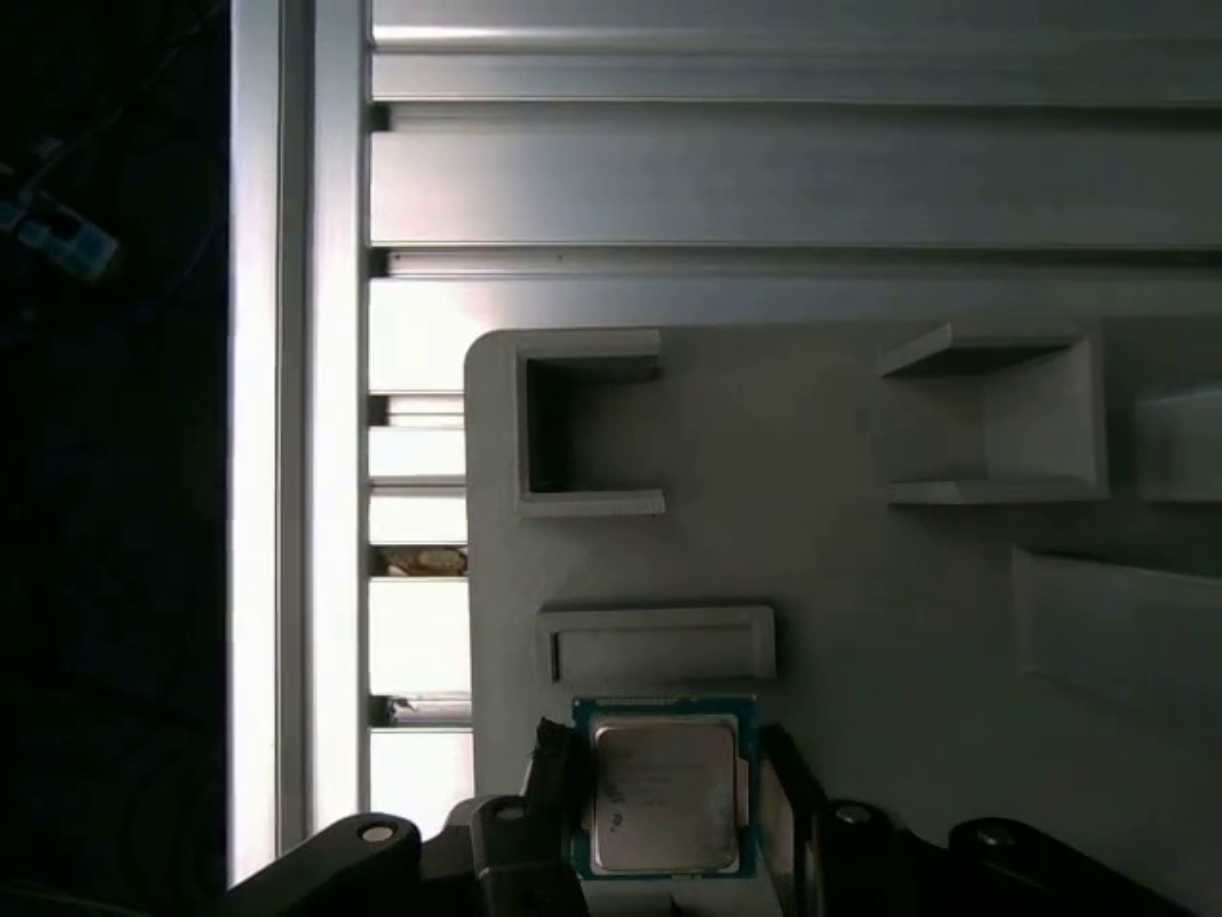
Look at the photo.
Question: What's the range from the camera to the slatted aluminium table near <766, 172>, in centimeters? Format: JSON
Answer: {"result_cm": 20.2}

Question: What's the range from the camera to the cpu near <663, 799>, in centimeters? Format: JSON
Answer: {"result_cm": 14.2}

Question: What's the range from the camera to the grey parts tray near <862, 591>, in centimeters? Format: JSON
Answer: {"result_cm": 19.3}

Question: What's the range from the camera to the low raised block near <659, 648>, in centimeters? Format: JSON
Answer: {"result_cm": 18.3}

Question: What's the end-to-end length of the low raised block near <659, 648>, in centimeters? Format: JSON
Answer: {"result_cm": 5.6}

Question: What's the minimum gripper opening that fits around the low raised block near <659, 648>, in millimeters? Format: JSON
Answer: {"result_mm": 19}

